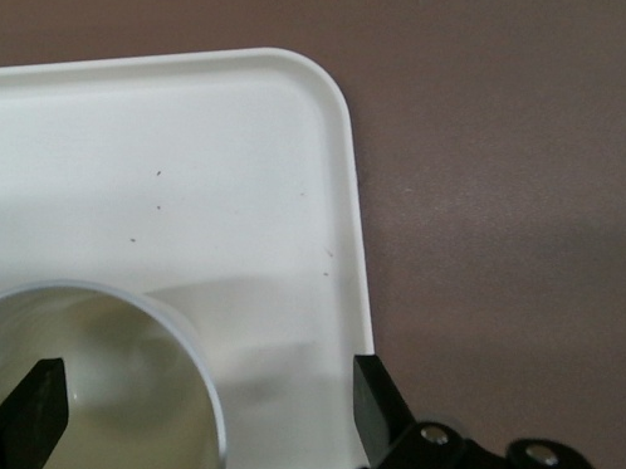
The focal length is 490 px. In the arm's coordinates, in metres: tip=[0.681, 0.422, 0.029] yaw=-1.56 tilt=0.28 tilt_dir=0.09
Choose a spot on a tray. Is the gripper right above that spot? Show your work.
Tray: at (314, 172)
Spot straight below the gripper: (215, 350)
Offset right in the picture ≈ 0.042 m
Offset up in the picture ≈ 0.071 m
Picture right, in the arm's axes = (cos(yaw), sin(yaw)) = (cos(-1.56), sin(-1.56)) = (0.011, -1.000)
Picture up, in the arm's axes = (-sin(yaw), cos(yaw)) = (1.000, 0.011)
Move = offset right * picture right + offset up * picture up = 0.042 * (0.011, -1.000) + 0.071 * (1.000, 0.011) = (0.071, -0.041) m
Goal = tip + move = (0.681, 0.422) + (0.071, -0.041) = (0.752, 0.381) m
Distance to move = sqrt(0.071^2 + (-0.041)^2) = 0.082 m
Lined up (within 0.02 m)? 0.082 >= 0.02, so no
